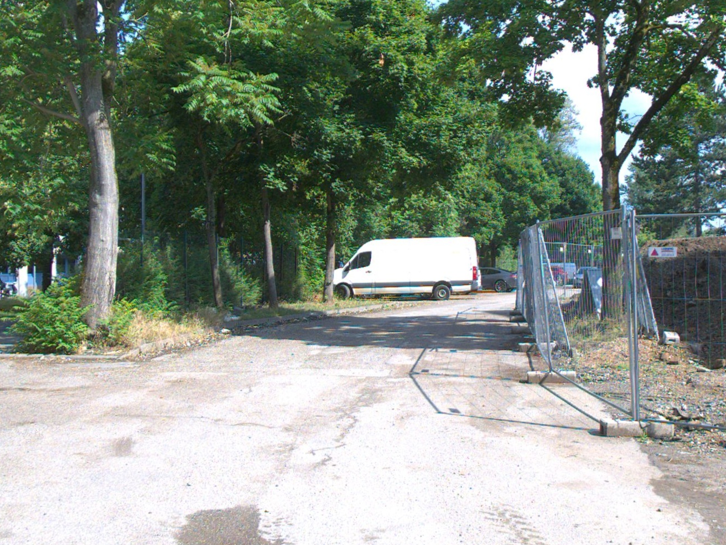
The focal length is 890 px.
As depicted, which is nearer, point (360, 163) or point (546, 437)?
point (546, 437)

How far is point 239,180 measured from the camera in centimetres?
2820

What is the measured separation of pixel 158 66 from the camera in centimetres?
1895

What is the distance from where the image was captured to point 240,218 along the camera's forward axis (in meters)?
37.1

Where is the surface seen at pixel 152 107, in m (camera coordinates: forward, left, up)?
(19.42, 4.57, 3.41)

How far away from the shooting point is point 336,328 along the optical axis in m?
20.3

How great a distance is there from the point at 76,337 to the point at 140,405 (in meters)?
5.55

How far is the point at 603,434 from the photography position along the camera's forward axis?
818cm

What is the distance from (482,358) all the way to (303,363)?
2.85 metres

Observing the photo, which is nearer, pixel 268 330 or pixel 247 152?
pixel 268 330

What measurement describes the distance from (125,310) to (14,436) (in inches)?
288

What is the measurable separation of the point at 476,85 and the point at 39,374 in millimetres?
9287

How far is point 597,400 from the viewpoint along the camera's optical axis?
10020mm

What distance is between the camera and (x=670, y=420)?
28.6 ft

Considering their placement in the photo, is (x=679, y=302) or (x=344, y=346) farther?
(x=679, y=302)

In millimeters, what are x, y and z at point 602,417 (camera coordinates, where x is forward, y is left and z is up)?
(8444, -2268, -1311)

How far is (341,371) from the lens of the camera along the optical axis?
1293cm

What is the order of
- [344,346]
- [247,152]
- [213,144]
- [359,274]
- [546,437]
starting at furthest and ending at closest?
[359,274], [247,152], [213,144], [344,346], [546,437]

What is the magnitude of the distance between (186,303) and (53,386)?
31.4 ft

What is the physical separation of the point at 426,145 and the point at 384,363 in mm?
15879

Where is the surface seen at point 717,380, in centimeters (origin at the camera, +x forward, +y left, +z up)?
(1092, -435, -126)

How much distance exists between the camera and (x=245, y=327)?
20458 millimetres

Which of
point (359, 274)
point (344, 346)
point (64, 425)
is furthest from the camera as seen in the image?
point (359, 274)
